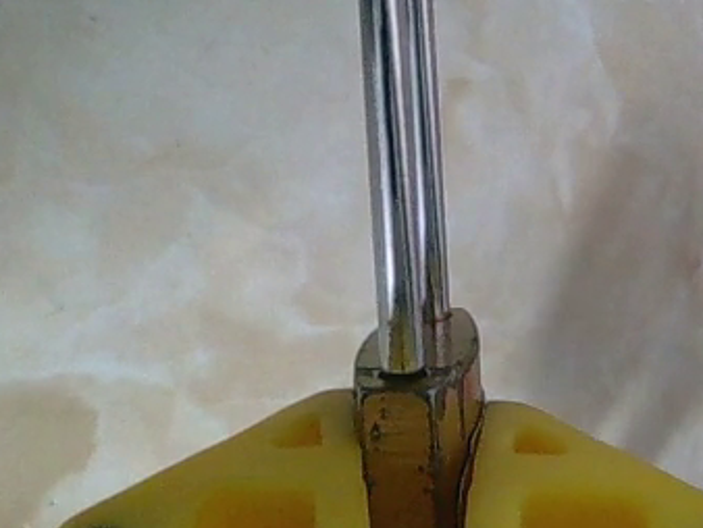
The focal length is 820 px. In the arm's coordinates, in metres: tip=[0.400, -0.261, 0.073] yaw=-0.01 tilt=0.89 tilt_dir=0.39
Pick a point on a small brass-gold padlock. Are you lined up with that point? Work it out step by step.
Small brass-gold padlock: pixel (421, 371)
Spot straight below the gripper: (158, 327)
Error right in the image ≈ -0.009 m (measured in the arm's xy plane; from this camera angle, the point appears right of the landing spot)
Error up in the image ≈ 0.015 m (measured in the arm's xy plane; from this camera angle, the point appears below the landing spot)
Image right, in the arm's axes = (cos(yaw), sin(yaw)) = (cos(-0.01), sin(-0.01)) = (1.000, -0.010)
Image up, in the arm's axes = (-sin(yaw), cos(yaw)) = (0.010, 1.000)
Move = error right * image right + error up * image up = -0.009 * (1.000, -0.010) + 0.015 * (0.010, 1.000) = (-0.009, 0.015) m
New position = tip + move = (0.400, -0.261) + (-0.009, 0.015) = (0.391, -0.246) m
Length of the move = sqrt((-0.009)^2 + 0.015^2) = 0.017 m
Lined up (within 0.02 m)? 0.017 < 0.02, so yes
